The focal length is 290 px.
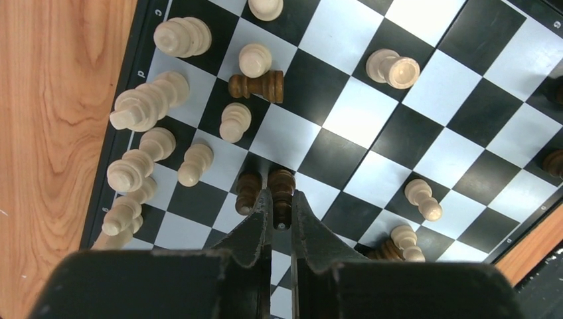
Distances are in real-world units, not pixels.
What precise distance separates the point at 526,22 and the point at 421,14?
0.054 metres

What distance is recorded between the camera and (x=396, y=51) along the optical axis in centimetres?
14.7

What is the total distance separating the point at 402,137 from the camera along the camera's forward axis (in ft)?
0.551

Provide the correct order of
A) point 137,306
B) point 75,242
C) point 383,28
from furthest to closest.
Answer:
point 75,242 → point 383,28 → point 137,306

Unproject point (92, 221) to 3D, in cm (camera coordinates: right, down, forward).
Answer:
(-12.9, 4.0, 19.0)

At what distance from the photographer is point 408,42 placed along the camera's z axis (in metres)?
0.145

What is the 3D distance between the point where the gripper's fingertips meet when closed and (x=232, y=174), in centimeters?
4.2

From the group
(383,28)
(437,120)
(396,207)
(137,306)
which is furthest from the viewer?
(396,207)

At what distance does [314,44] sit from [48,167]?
0.622 ft

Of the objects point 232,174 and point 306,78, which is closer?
point 306,78

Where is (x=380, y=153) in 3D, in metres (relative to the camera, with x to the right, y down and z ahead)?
(0.056, -0.005, 0.172)

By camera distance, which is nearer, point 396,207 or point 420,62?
point 420,62

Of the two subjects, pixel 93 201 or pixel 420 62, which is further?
pixel 93 201

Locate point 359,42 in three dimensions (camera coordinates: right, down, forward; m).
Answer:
(0.037, -0.061, 0.145)

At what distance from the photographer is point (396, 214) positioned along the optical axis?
19.2 cm

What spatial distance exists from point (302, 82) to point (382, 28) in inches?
1.85

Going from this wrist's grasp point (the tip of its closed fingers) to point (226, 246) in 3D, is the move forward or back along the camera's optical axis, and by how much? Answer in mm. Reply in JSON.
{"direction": "back", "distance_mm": 71}

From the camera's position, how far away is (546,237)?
0.226 m

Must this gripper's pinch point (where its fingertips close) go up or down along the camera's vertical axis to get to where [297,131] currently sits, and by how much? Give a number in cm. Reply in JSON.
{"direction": "up", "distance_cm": 3.5}

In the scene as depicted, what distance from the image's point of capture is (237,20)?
5.47 inches

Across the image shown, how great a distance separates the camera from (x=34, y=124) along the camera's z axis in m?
0.177

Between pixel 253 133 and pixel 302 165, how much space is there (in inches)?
1.40

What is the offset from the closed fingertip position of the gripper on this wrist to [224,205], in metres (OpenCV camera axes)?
(-0.039, 0.011, 0.036)

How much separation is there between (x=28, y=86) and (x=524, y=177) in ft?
1.015

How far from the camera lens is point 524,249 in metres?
0.231

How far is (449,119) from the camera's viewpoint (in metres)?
0.164

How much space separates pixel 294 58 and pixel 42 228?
0.726 feet
